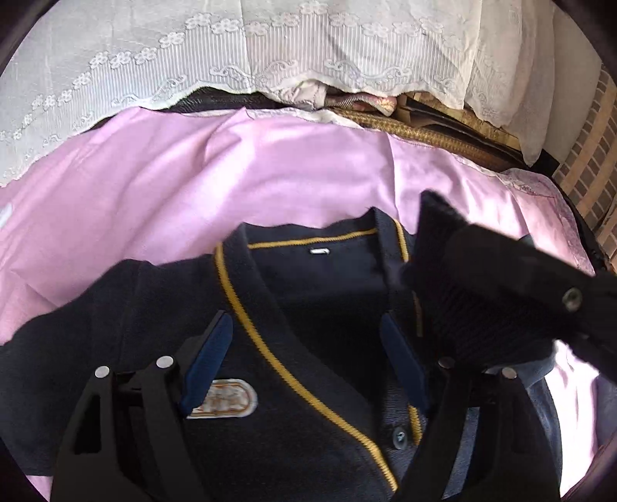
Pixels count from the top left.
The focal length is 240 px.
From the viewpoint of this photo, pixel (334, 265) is seven inches away.
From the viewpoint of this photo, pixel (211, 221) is eight inches away.
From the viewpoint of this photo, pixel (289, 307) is six inches away.
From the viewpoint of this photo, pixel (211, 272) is six inches away.
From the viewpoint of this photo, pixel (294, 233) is eight inches away.
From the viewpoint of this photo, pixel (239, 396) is four inches away.
